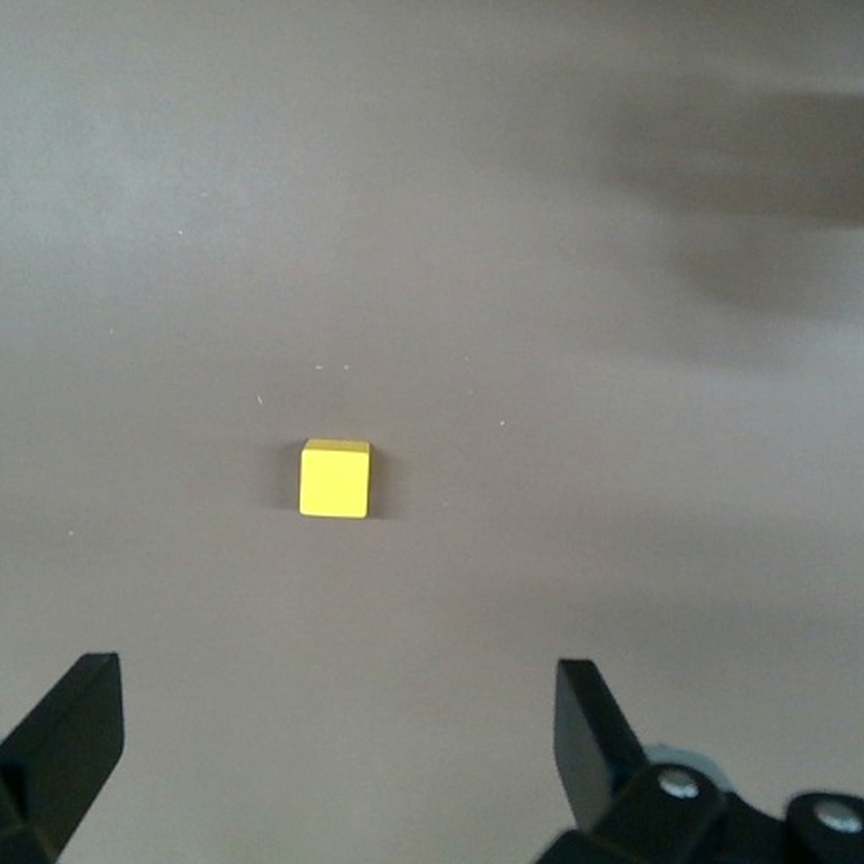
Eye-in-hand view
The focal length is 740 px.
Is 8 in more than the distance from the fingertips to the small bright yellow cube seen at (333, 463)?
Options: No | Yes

No

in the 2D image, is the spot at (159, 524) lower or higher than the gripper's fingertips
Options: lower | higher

higher

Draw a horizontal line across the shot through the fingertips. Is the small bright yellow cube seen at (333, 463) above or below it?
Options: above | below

above

